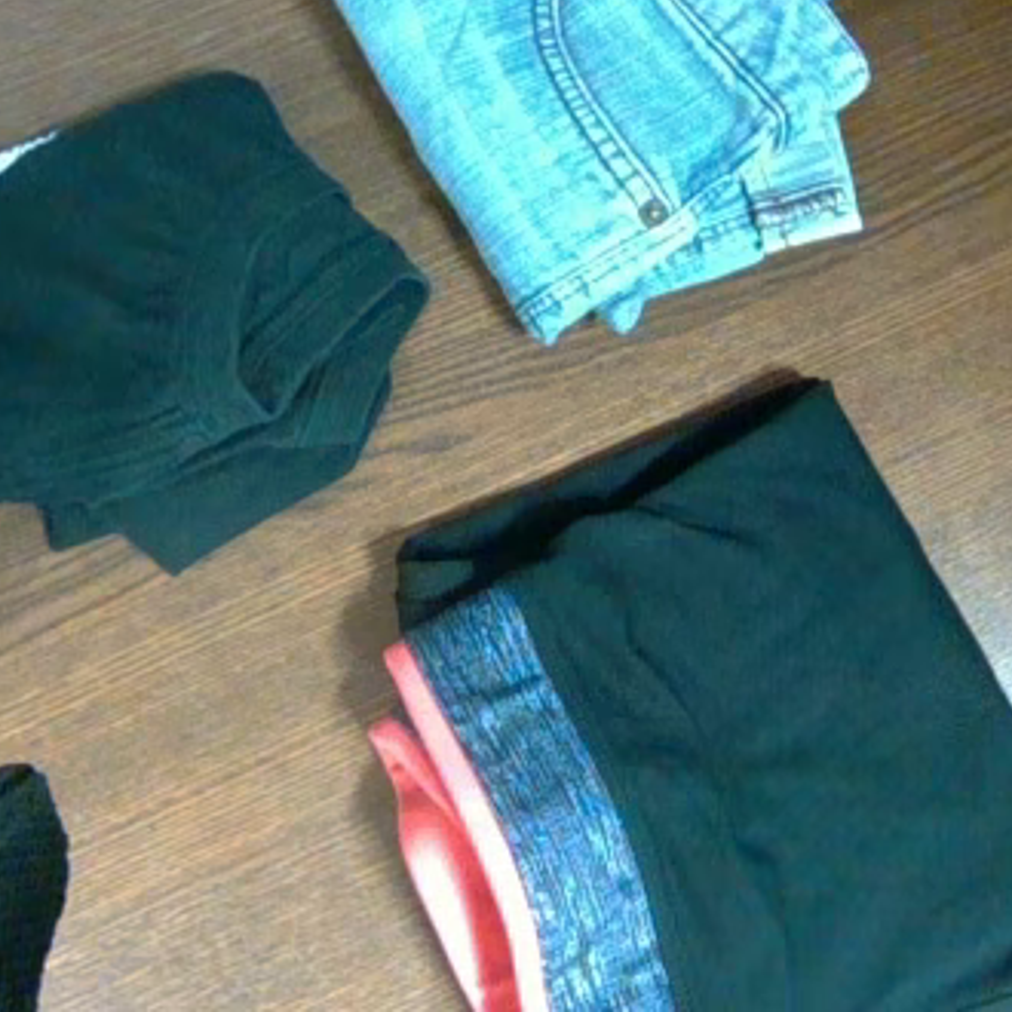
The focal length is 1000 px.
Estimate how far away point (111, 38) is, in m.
0.390
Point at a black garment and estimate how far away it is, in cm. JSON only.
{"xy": [154, 295], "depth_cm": 33.7}
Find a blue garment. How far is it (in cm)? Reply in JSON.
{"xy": [617, 59], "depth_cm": 35.1}
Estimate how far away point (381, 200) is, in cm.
38.2
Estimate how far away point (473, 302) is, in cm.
37.6
